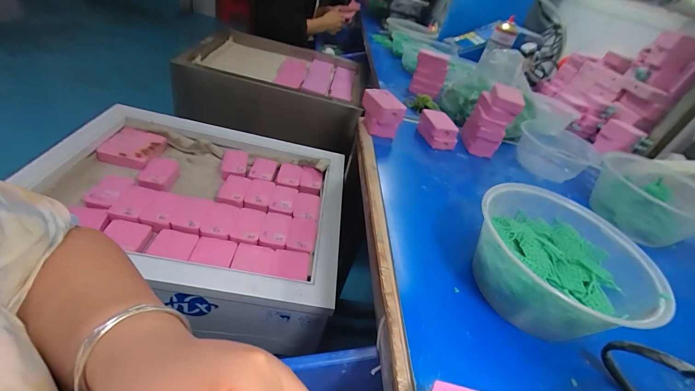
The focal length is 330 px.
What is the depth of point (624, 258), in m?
0.290
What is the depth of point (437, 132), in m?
0.565
